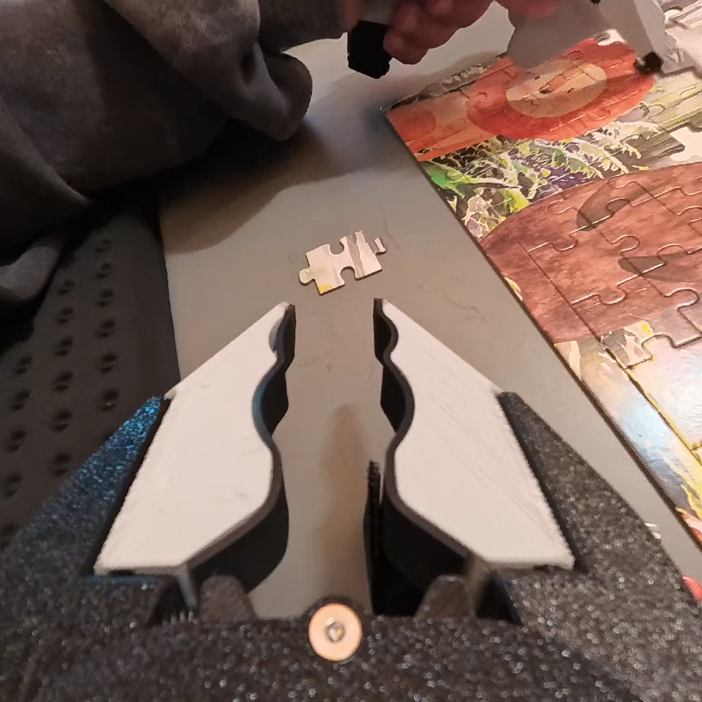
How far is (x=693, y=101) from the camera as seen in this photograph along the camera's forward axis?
0.229 m

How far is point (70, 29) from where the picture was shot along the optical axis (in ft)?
0.695

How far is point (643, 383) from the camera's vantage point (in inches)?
6.61

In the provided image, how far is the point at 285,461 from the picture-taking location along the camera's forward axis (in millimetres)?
185

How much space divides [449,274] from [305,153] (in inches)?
5.44

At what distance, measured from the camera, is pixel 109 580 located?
0.198ft

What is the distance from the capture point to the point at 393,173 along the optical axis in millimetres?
256

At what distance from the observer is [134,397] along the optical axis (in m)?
0.197

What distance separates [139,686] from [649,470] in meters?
0.165

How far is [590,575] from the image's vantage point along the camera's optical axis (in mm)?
62

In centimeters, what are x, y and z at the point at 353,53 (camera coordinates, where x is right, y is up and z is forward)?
(0.1, 18.1, 26.7)

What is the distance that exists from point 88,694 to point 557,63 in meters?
0.342

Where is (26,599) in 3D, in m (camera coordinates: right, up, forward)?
(-0.043, -0.033, 0.058)

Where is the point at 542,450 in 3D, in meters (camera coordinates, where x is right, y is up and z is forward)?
(0.035, -0.018, 0.081)

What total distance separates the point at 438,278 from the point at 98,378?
169mm

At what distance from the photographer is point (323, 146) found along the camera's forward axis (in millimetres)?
284
